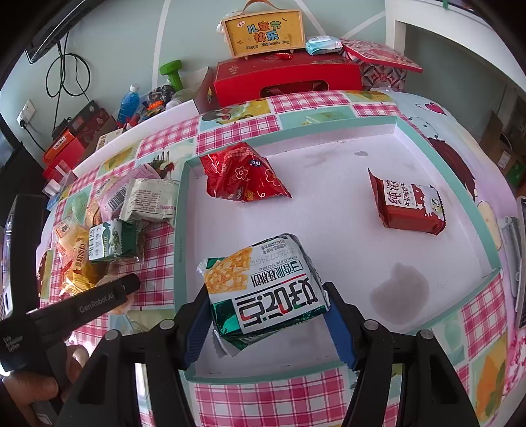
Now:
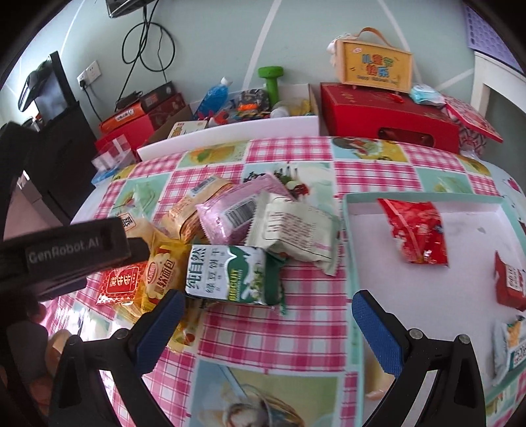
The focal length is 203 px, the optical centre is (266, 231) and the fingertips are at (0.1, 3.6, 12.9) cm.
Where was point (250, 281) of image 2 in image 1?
[111, 241]
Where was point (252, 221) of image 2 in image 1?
[123, 203]
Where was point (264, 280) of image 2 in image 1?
[119, 239]
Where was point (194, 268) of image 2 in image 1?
[90, 243]
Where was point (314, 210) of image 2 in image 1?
[162, 181]
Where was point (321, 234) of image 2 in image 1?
[165, 198]
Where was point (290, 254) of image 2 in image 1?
[146, 219]
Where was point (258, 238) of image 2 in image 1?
[125, 213]
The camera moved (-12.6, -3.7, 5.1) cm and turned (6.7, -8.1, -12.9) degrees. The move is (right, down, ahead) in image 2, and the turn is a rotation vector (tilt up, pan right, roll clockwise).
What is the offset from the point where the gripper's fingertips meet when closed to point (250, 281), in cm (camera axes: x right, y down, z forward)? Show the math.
Same point in image 1: (111, 241)
Lens distortion: too large to triangulate
Estimated depth ~ 13.3 cm
Right of the camera = (x - centre x) * depth / focal length = (250 - 266) * 13.3 / 203 = -1.0 cm
Down from the camera = (y - centre y) * depth / focal length = (281 - 231) * 13.3 / 203 = 3.3 cm
From the fingertips = (right, down, depth) - fingertips = (-1.0, 3.3, 13.3) - (0.1, 3.6, 12.9) = (-1.1, -0.3, 0.4) cm
Is that point where the fingertips would close? yes
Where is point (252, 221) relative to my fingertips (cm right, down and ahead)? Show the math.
Same point in image 1: (123, 203)
Lens distortion: too large to triangulate
Estimated depth ~ 18.3 cm
Right of the camera = (x - centre x) * depth / focal length = (252 - 266) * 18.3 / 203 = -1.3 cm
Down from the camera = (y - centre y) * depth / focal length = (221 - 231) * 18.3 / 203 = -0.9 cm
From the fingertips = (right, down, depth) - fingertips = (-1.3, -0.9, 18.3) - (0.1, 3.6, 12.9) = (-1.4, -4.5, 5.4) cm
Is that point where the fingertips would close? no
